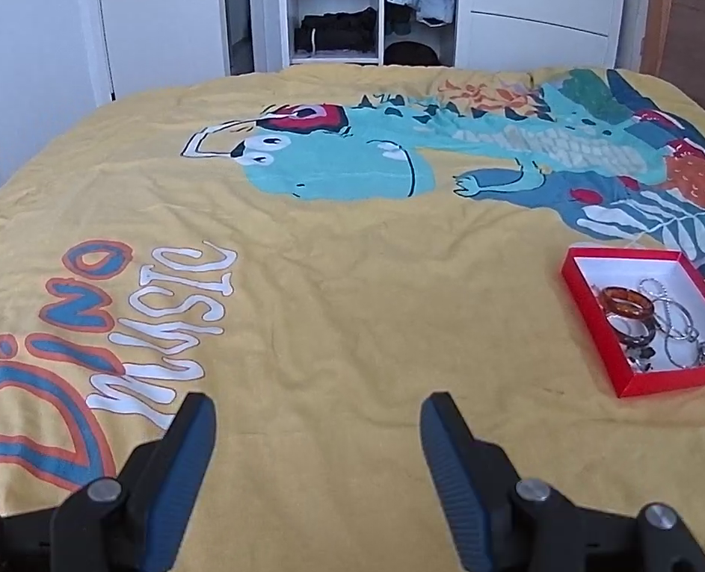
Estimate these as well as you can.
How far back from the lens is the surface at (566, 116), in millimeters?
1059 millimeters
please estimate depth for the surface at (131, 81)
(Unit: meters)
2.055 meters
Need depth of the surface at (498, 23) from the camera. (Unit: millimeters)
1505 millimeters
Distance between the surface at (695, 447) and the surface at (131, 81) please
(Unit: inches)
102.0 inches
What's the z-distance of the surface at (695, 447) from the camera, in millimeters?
332 millimeters
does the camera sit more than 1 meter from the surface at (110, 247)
no
